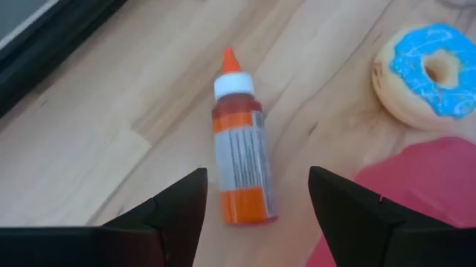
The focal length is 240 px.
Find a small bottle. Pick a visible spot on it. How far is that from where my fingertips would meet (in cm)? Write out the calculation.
Where the fingertips would meet: at (261, 177), depth ≈ 11.0 cm
Small bottle: at (236, 113), depth ≈ 14.7 cm
Forward = object depth - fingertip depth = 14.7 - 11.0 = 3.7 cm
Right of the fingertips ≈ -1.2 cm
Down from the fingertips ≈ -3.3 cm
Straight-line distance = √(forward² + right² + down²) = √(3.7² + (-1.2)² + (-3.3)²) = 5.1 cm
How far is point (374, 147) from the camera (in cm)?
18.5
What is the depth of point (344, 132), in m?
0.186
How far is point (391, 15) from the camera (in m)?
0.213
